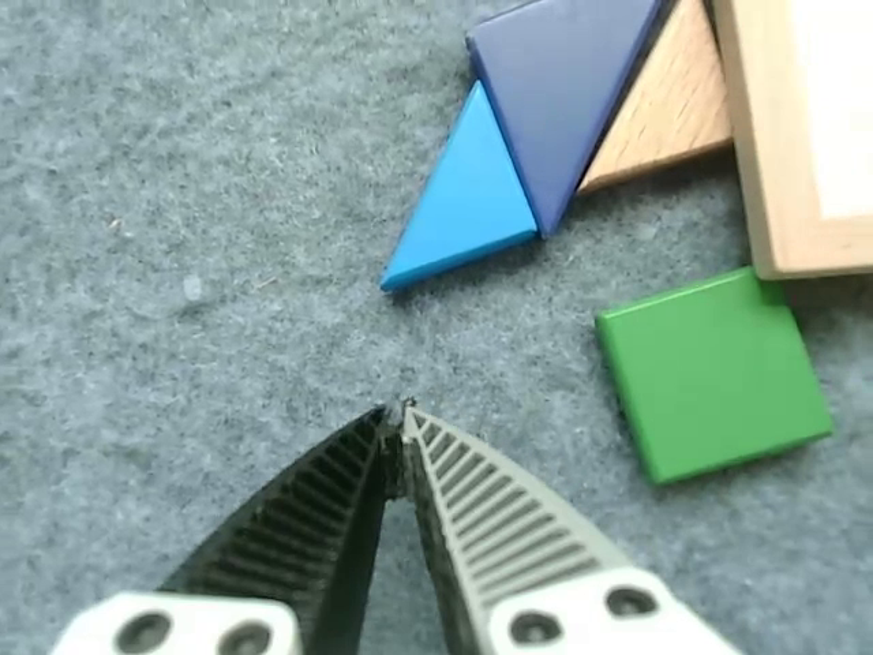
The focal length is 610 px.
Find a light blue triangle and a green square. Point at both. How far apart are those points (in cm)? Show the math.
Light blue triangle: pixel (469, 206), depth ≈ 12.6 cm
Green square: pixel (709, 373), depth ≈ 11.8 cm
Difference across the image ≈ 5.6 cm
Depth difference = 12.6 − 11.8 = 0.8 cm
Total distance = √(difference across the image² + depth difference²) = √(5.6² + 0.8²) = 5.7 cm
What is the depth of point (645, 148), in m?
0.123
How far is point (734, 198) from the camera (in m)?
0.129
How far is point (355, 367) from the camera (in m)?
0.135
